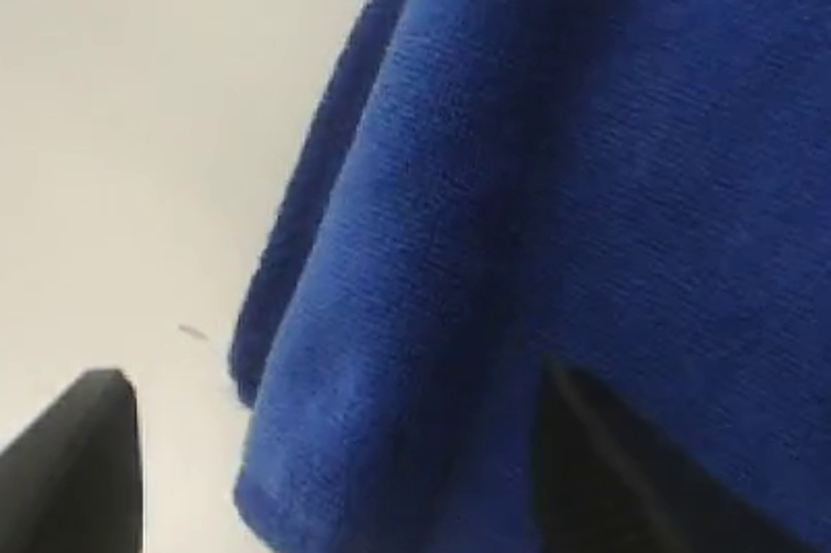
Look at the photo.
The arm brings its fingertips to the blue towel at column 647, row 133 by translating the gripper 2 inches right, 1 inch up and 2 inches forward.
